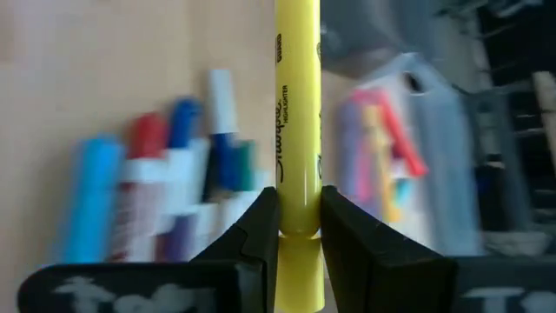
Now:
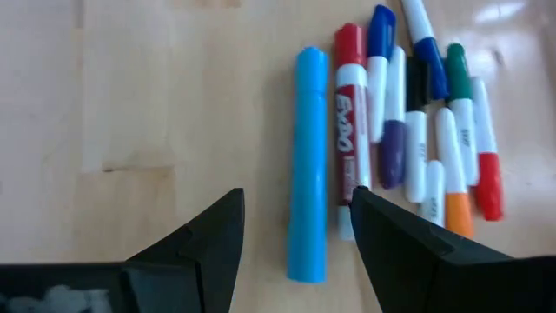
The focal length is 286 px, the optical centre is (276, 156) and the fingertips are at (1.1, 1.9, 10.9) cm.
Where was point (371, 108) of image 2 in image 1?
[159, 201]
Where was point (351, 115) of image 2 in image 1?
[133, 212]
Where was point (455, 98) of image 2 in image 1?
[239, 190]
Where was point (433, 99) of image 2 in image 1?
[217, 192]
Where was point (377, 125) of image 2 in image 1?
[165, 218]
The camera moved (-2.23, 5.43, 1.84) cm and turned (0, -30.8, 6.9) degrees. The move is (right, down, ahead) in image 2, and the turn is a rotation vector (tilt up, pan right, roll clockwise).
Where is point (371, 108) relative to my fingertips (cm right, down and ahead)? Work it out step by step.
In image 1: (159, 201)
Lens distortion: small
Without the rotation = (159, 201) rotated by (0, 30.8, -6.9) degrees = (324, 202)
Parallax in y = 202 - 108 = 94 px
Pixels from centre = 202 - 156 = 46 px
Depth = (focal length * move down - pixels from centre * move ahead) / parallax = (286 * 5.43 - 46 * 1.84) / 94 = (1552.98 - 84.64) / 94 = 1468.34 / 94 = 15.6 cm
Right of the camera = (x - centre x) * depth / focal length = (371 - 276) * 15.6 / 286 = 5.2 cm
Down from the camera = (y - centre y) * depth / focal length = (108 - 156) * 15.6 / 286 = -2.6 cm
From the fingertips = (right, down, depth) - fingertips = (5.2, -2.6, 15.6) - (1.1, 1.9, 10.9) = (4.1, -4.5, 4.7) cm
Would closing now pinch that exact spot? no
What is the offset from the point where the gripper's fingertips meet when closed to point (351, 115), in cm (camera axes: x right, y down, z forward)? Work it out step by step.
In image 1: (133, 212)
Lens distortion: small
Without the rotation = (133, 212) rotated by (0, 30.8, -6.9) degrees = (304, 213)
Parallax in y = 213 - 115 = 98 px
Pixels from centre = 213 - 156 = 57 px
Depth = (focal length * move down - pixels from centre * move ahead) / parallax = (286 * 5.43 - 57 * 1.84) / 98 = (1552.98 - 104.88) / 98 = 1448.1 / 98 = 14.8 cm
Right of the camera = (x - centre x) * depth / focal length = (351 - 276) * 14.8 / 286 = 3.9 cm
Down from the camera = (y - centre y) * depth / focal length = (115 - 156) * 14.8 / 286 = -2.1 cm
From the fingertips = (right, down, depth) - fingertips = (3.9, -2.1, 14.8) - (1.1, 1.9, 10.9) = (2.8, -4.0, 3.9) cm
Would closing now pinch that exact spot? no
